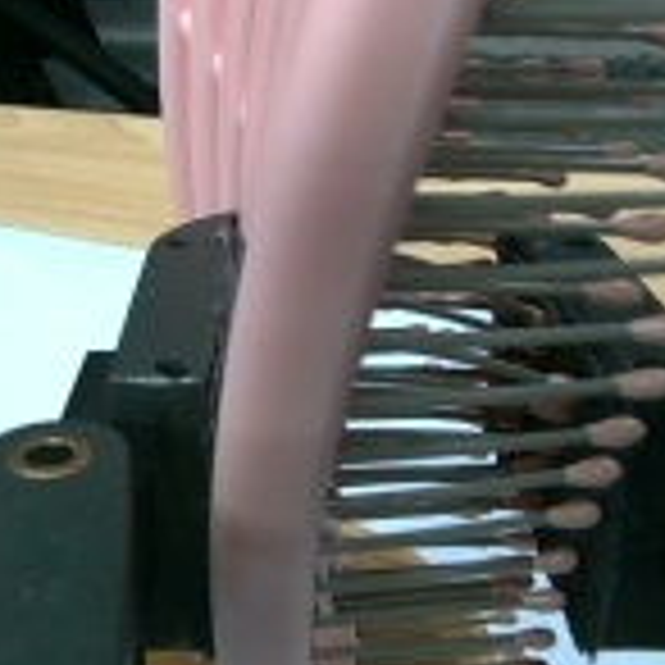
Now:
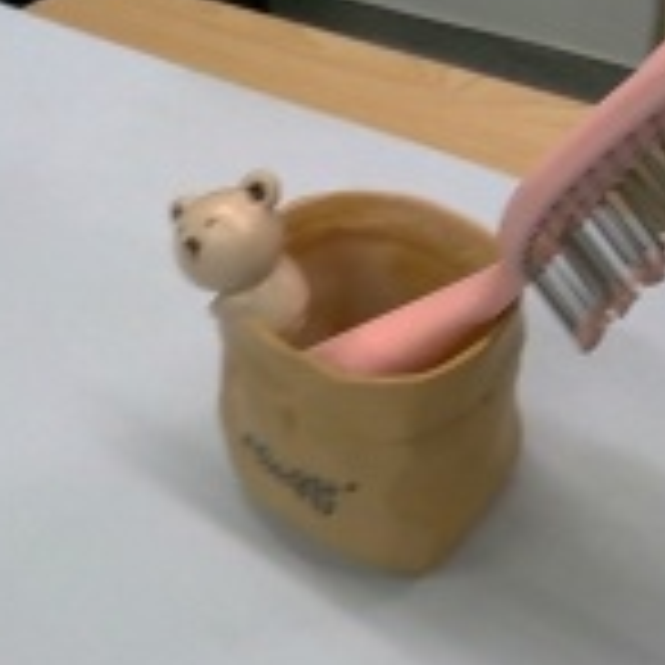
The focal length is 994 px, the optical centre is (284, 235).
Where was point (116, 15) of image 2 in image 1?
out of view
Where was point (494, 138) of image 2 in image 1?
hidden
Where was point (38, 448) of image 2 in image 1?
out of view
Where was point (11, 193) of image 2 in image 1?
out of view
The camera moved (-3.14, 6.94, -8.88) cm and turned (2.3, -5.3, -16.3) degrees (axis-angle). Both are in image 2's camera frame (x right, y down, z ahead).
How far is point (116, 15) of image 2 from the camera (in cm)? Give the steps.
In image 1: out of view, so can't triangulate
Depth by eye ≈ 62.4 cm
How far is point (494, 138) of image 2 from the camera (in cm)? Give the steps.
In image 1: hidden, so can't triangulate
Depth by eye ≈ 46.3 cm
